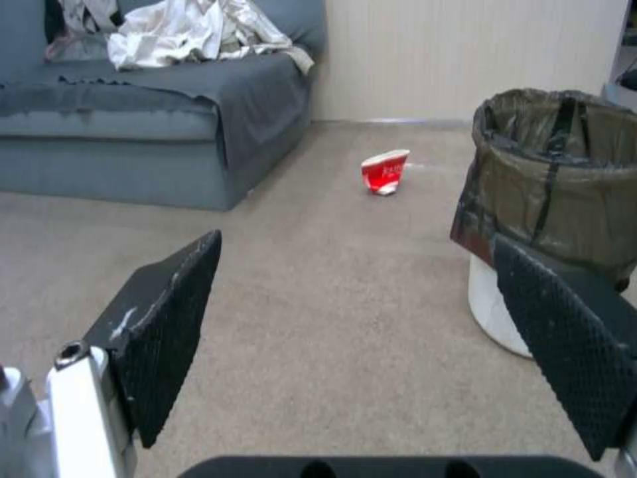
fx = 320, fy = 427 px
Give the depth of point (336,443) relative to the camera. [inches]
Point (336,443) sits about 16.5 inches away.
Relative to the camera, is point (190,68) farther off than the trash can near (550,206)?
Yes
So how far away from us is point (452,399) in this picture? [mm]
About 453 millimetres.
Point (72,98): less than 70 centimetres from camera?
No
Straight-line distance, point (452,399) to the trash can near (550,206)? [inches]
roughly 9.0 inches
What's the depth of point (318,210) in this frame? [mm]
It's 919 millimetres away.
